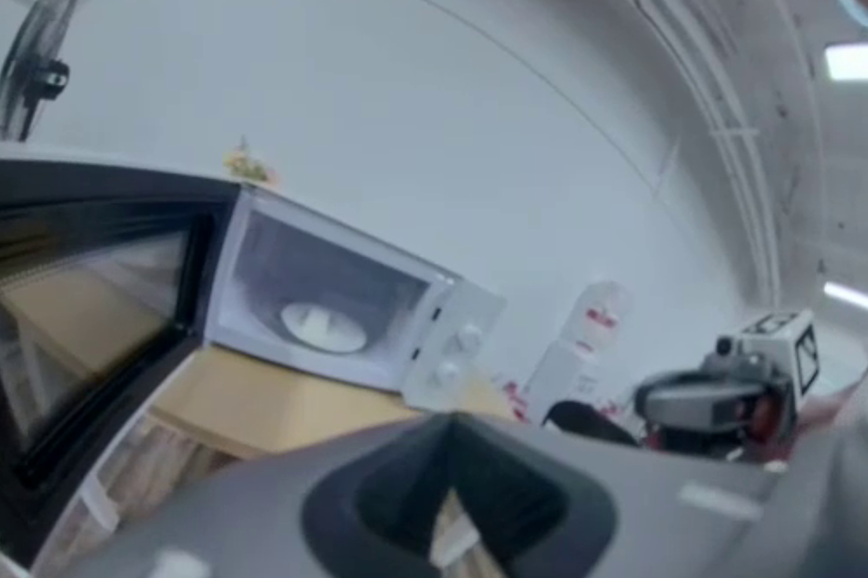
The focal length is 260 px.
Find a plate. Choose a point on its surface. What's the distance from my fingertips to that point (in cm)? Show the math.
Where the fingertips would meet: at (465, 402), depth ~ 11.0 cm
Plate: at (323, 327), depth ~ 41.0 cm
Ahead = object depth - fingertip depth = 41.0 - 11.0 = 30.0 cm
Right of the fingertips ~ -21.4 cm
Down from the fingertips ~ 2.2 cm
Total distance = sqrt(ahead**2 + right**2 + down**2) = sqrt(30.0**2 + (-21.4)**2 + 2.2**2) = 36.9 cm
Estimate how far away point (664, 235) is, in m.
1.81
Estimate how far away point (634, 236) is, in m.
1.68
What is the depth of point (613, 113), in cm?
144.0
